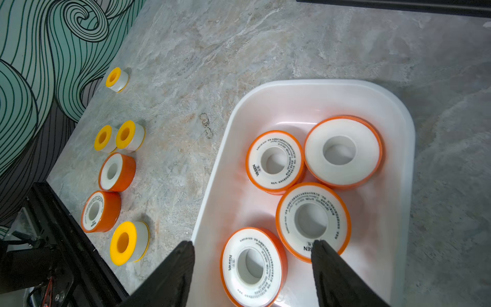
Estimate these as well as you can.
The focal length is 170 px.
**Question:** From the camera's view, which way, left or right, would the gripper need to slide to meet the orange-rimmed sealing tape at (116, 174)?
**Answer:** Left.

**Question:** Which sideways direction, right or left, would bring the gripper nearer to the orange-rimmed sealing tape at (116, 174) as the camera sees it?
**Answer:** Left.

**Question:** If the camera moved only as far as the orange-rimmed sealing tape at (116, 174) is away, would it still fall short of the orange-rimmed white-faced spool at (312, 214)?
**Answer:** No.

**Question:** Would a small leftward step of the gripper, as seen by the wrist camera, shrink its side-to-side gap to the orange-rimmed white-faced spool at (312, 214)?
**Answer:** No.

**Question:** If pixel size alone were used to judge real size, would that method underestimate or overestimate the orange-rimmed sealing tape at (116, 174) relative to the orange-rimmed white-faced spool at (312, 214)?
**Answer:** Underestimate.

